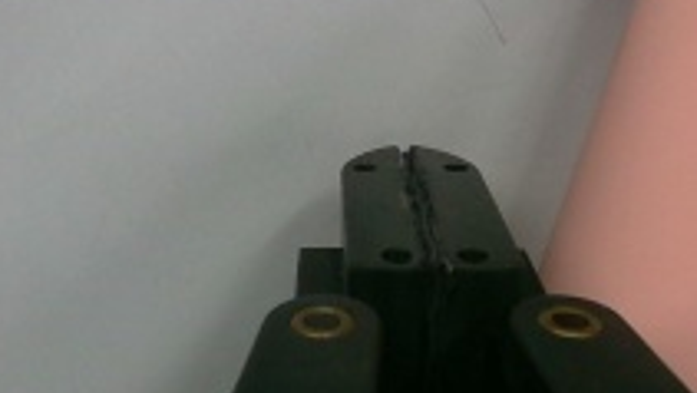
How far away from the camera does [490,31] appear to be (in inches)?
4.79

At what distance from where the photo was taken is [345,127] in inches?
4.75

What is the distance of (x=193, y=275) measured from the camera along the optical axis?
0.385ft

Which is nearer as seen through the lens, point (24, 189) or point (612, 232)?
point (612, 232)

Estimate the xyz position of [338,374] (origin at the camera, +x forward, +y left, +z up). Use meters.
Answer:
(0.069, 0.001, -0.017)

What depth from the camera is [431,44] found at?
123 millimetres

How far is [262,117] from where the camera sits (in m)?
0.123

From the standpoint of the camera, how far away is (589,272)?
0.088 m

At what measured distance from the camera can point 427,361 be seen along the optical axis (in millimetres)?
83

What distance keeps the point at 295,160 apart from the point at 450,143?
26 millimetres

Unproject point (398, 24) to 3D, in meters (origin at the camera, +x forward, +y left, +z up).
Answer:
(0.124, -0.008, 0.029)

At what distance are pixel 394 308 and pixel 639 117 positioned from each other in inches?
1.85

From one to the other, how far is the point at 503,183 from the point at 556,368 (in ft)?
0.155

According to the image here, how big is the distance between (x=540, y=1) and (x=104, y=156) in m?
0.079

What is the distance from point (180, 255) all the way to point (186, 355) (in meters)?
0.017

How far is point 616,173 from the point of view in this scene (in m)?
0.089

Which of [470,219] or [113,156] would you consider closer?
[470,219]

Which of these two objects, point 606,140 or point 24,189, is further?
point 24,189

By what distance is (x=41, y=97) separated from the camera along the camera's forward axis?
0.427ft

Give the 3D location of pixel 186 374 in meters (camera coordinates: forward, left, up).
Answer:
(0.112, 0.026, -0.028)
